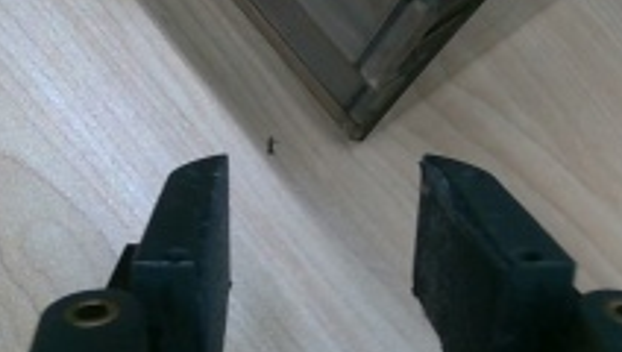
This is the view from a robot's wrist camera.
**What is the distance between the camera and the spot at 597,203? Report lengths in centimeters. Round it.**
19 cm.

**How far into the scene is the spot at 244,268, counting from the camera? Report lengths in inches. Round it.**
6 in.

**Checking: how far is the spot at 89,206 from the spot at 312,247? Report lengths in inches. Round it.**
2 in.

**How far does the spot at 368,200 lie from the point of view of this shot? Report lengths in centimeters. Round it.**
17 cm.

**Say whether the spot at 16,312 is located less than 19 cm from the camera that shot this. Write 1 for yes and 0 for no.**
1

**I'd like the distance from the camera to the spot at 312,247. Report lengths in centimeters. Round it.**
16 cm.

